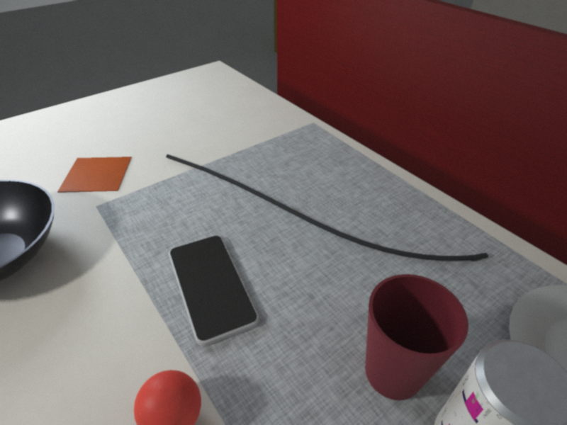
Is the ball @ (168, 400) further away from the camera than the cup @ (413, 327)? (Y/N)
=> N
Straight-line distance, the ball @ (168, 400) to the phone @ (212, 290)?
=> 6.0 inches
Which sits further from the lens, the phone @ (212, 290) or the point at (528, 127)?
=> the point at (528, 127)
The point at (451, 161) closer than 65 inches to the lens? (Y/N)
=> Y
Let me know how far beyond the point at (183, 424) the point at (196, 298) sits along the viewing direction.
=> 5.0 inches
